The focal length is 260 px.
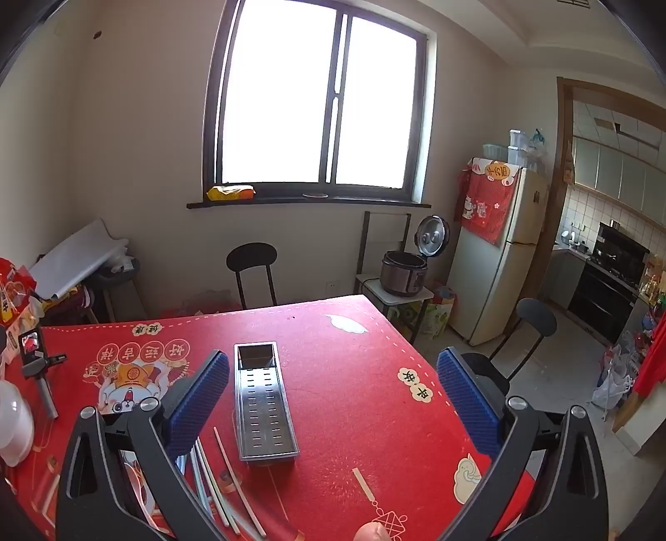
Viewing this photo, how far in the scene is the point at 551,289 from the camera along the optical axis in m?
2.237

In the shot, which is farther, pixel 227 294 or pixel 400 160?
pixel 400 160

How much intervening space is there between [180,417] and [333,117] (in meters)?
1.632

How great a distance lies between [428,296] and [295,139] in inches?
50.48

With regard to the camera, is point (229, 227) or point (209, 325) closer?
point (209, 325)

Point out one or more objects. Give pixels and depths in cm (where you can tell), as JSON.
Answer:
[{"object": "open rice cooker", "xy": [406, 266], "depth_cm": 142.4}, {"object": "red festive mat", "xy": [354, 375], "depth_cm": 55.5}, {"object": "stove", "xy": [612, 275]}, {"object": "wide window", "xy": [316, 100]}, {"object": "black chair", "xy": [252, 256], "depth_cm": 114.2}, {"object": "fridge", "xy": [500, 250], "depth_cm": 145.3}]

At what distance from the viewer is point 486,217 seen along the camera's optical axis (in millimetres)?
1520

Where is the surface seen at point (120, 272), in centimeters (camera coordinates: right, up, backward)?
(-99.0, 1.9, -90.0)

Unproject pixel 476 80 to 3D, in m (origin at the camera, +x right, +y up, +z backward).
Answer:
(1.198, 1.612, -1.377)

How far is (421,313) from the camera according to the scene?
1679 mm

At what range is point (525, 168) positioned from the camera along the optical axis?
1.146m

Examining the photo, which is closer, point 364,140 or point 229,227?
point 229,227

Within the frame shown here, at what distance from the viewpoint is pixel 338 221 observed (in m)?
1.538

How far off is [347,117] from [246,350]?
1468mm

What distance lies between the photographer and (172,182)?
1072mm

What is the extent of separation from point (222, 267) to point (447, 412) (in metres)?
1.302

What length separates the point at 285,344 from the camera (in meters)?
0.633

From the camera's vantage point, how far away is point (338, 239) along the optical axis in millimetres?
1593
